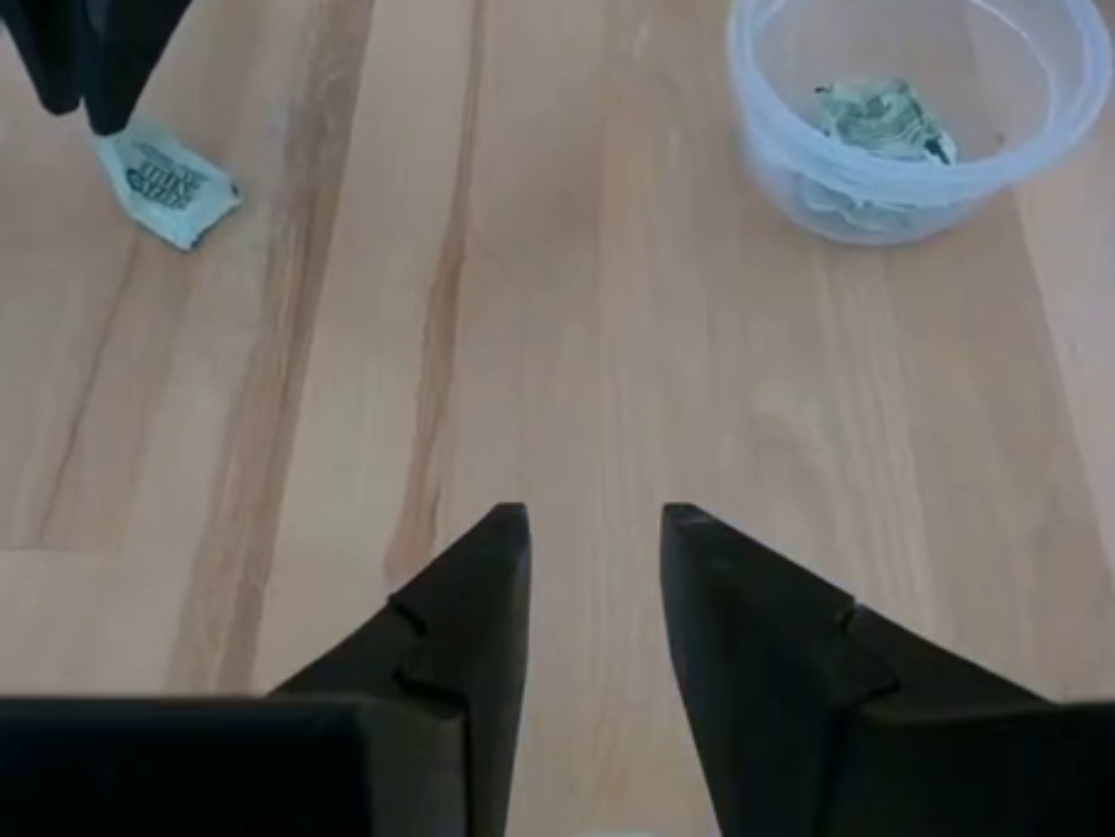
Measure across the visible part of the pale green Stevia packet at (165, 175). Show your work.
Actual size ≈ 3.2 cm
Edge pixels: (136, 221), (183, 149)
Size in pixels = √((183 − 136)² + (221 − 149)²) = 86 px
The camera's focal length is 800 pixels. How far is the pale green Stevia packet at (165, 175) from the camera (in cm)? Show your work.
Depth = focal length × actual size / size in pixels = 800 × 3.2 / 86 = 29.8 cm
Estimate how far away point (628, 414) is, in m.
0.243
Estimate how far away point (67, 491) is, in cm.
24.4
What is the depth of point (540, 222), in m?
0.274
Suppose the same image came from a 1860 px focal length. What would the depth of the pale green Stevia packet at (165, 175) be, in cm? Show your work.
Depth = focal length × actual size / size in pixels = 1860 × 3.2 / 86 = 69.2 cm
